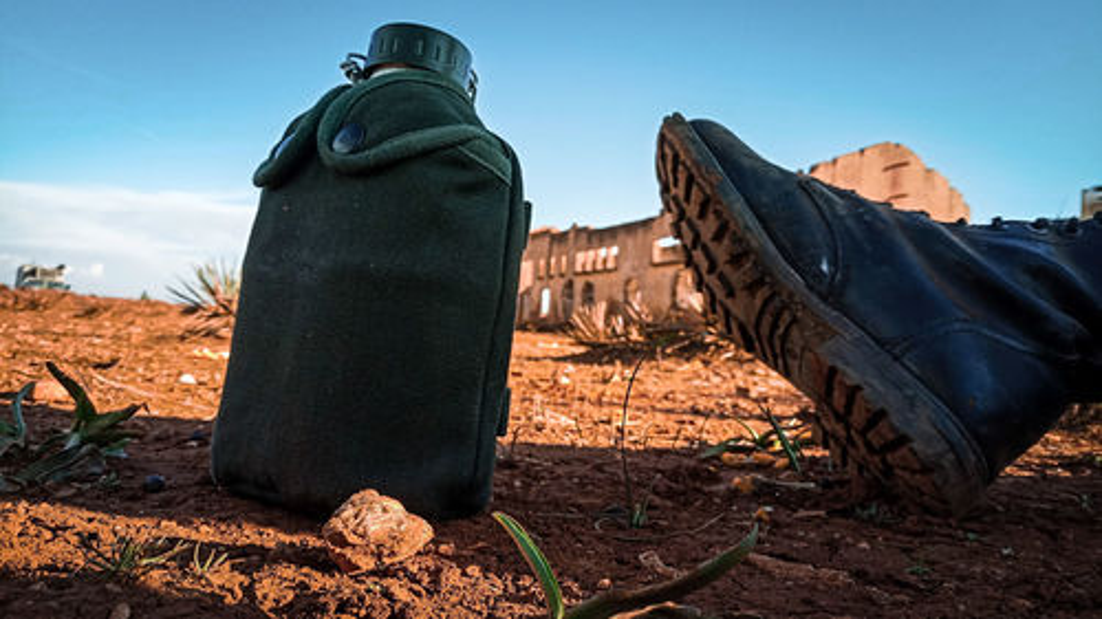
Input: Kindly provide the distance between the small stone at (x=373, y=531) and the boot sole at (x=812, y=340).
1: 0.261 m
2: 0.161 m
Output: 1
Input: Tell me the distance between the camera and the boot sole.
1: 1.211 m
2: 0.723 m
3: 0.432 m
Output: 3
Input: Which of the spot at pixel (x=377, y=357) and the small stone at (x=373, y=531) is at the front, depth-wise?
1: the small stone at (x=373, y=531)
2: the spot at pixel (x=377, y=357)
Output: 1
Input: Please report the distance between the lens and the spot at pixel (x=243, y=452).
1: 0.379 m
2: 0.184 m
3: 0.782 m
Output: 1
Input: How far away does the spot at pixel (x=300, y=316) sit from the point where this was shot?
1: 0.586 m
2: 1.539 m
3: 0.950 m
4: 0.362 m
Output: 4
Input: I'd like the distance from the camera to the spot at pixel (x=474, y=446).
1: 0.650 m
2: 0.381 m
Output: 2
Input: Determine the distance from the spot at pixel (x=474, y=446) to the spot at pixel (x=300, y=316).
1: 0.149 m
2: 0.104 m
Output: 2
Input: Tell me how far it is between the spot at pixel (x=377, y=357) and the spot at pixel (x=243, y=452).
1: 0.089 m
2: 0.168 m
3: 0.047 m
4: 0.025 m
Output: 1
